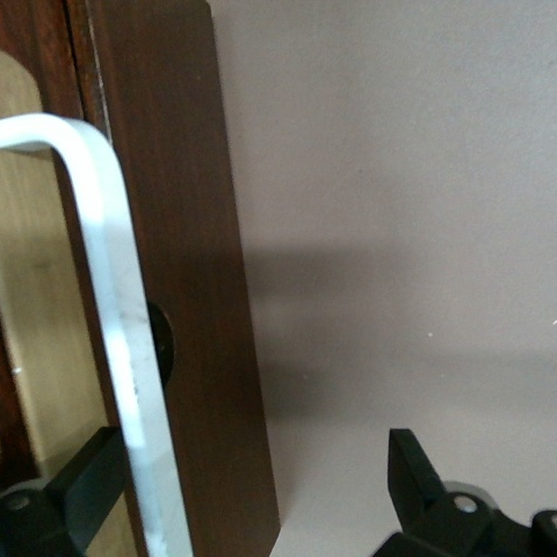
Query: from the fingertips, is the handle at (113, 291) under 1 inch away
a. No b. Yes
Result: a
